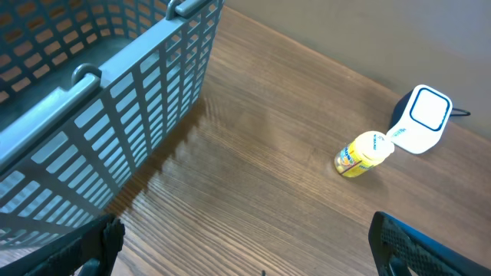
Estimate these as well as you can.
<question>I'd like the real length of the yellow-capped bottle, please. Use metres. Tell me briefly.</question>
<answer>0.11 meters end to end.</answer>
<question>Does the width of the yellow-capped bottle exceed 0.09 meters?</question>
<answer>No</answer>
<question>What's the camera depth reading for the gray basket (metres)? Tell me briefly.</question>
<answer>Around 0.20 meters.</answer>
